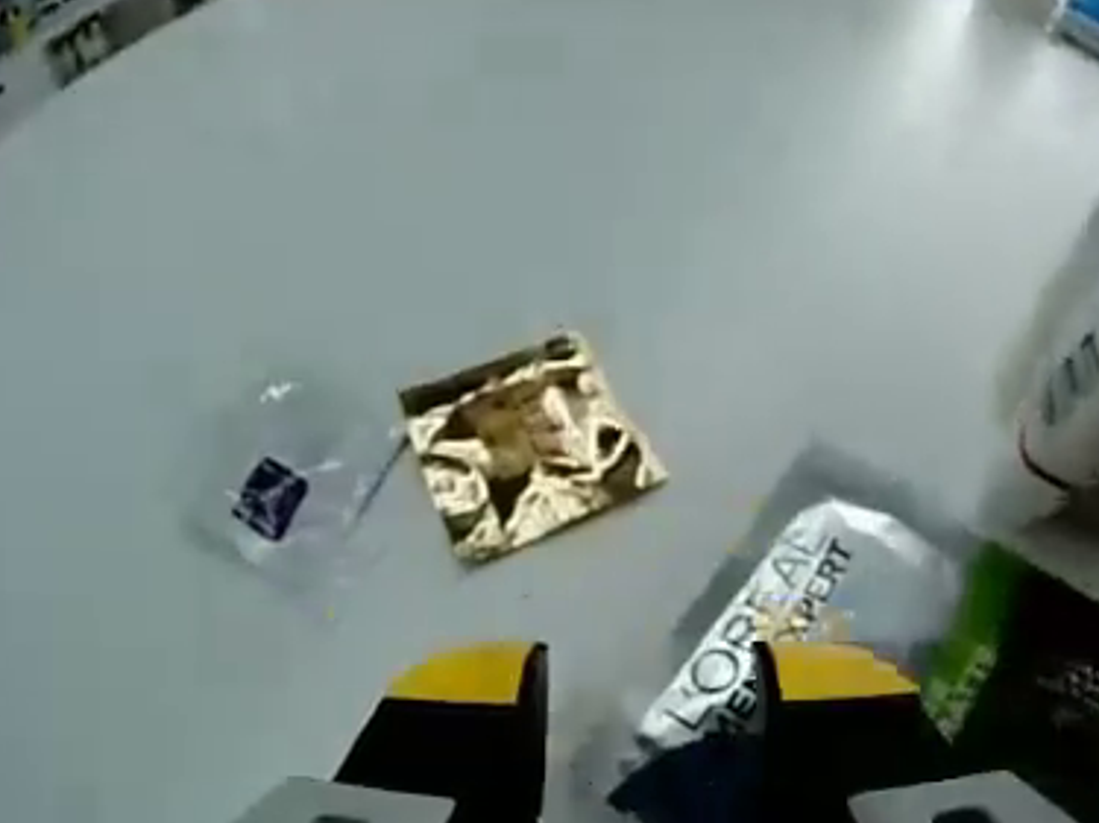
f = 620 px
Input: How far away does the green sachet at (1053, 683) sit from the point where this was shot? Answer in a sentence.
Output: The distance from the camera to the green sachet at (1053, 683) is 0.127 meters.
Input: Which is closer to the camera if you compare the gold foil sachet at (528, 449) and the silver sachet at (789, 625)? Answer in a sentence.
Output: When the gold foil sachet at (528, 449) and the silver sachet at (789, 625) are compared by distance to the camera, the closer is the silver sachet.
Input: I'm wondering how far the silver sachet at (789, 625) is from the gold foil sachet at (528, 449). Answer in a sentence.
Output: Measured in 3D, the distance from the gold foil sachet at (528, 449) to the silver sachet at (789, 625) is 0.089 meters.
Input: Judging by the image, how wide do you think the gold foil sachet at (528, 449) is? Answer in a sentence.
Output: The real-world width of the gold foil sachet at (528, 449) is close to 0.063 meters.
